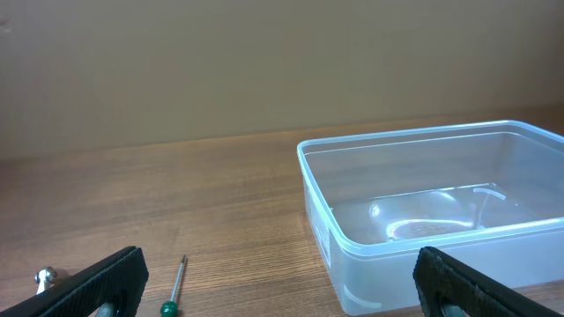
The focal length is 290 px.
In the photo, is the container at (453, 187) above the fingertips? Yes
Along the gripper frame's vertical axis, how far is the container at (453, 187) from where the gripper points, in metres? Down 0.141 m
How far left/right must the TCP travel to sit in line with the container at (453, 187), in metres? Right 0.241 m
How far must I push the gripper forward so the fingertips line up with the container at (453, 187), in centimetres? 27.2 cm
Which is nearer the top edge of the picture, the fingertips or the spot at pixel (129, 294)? The fingertips
